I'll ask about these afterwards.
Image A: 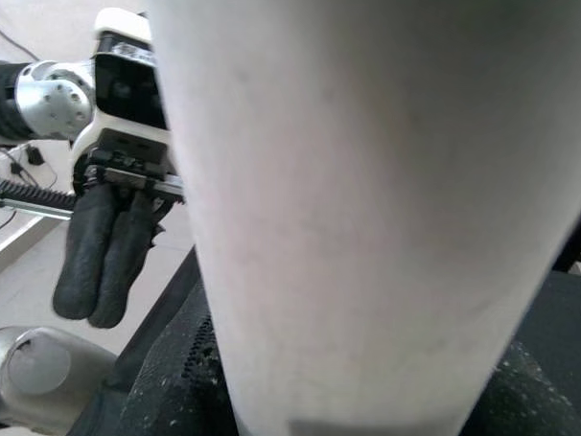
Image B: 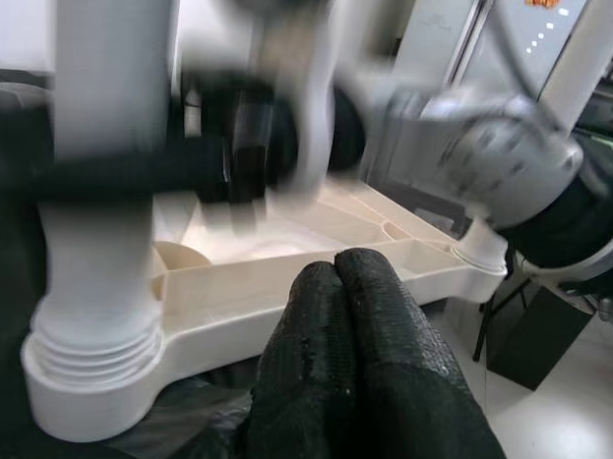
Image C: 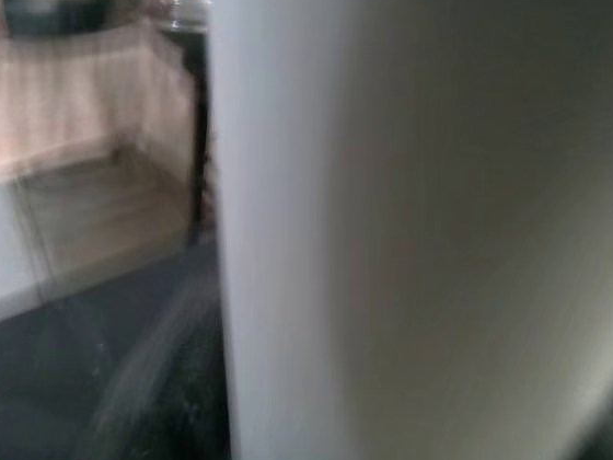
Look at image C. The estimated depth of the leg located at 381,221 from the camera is 0.052 m.
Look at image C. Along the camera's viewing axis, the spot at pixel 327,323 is 0.060 m out.
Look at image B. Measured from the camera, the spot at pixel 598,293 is 0.198 m away.
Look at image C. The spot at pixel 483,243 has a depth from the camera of 0.051 m.
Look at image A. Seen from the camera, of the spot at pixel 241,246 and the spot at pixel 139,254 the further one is the spot at pixel 139,254.
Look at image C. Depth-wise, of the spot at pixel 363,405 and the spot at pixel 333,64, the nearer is the spot at pixel 333,64.
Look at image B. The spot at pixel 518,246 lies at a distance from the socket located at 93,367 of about 0.212 m.
